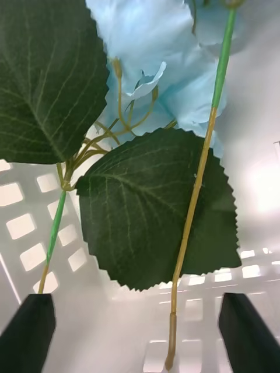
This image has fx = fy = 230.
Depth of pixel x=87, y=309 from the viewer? 0.21 m
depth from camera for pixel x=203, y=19 0.16 m
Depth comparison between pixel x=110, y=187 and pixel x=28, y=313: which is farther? pixel x=110, y=187
